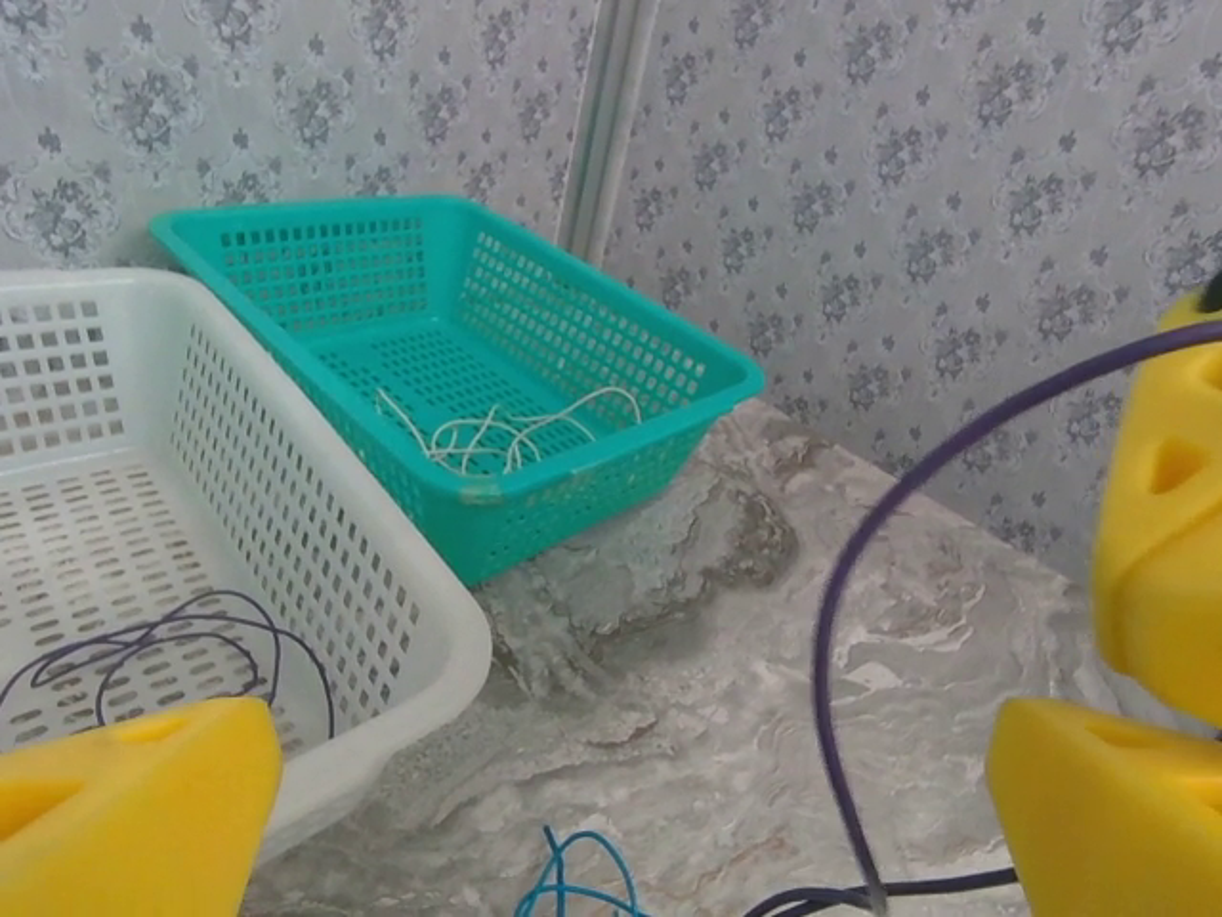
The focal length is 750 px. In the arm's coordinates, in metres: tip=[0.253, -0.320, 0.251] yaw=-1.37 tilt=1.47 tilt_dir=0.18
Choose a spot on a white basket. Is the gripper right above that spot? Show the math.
White basket: pixel (172, 472)
Spot straight below the gripper: below the image
Offset right in the image ≈ -0.223 m
Offset up in the image ≈ 0.297 m
Image right, in the arm's axes = (cos(yaw), sin(yaw)) = (cos(-1.37), sin(-1.37)) = (0.199, -0.980)
Image up, in the arm's axes = (-sin(yaw), cos(yaw)) = (0.980, 0.199)
Move = offset right · image right + offset up · image up = -0.223 · (0.199, -0.980) + 0.297 · (0.980, 0.199) = (0.247, 0.278) m
Goal = tip + move = (0.253, -0.320) + (0.247, 0.278) = (0.500, -0.042) m
Distance to move = √(0.247² + 0.278²) = 0.372 m
Lined up (within 0.02 m)? 0.372 ≥ 0.02, so no
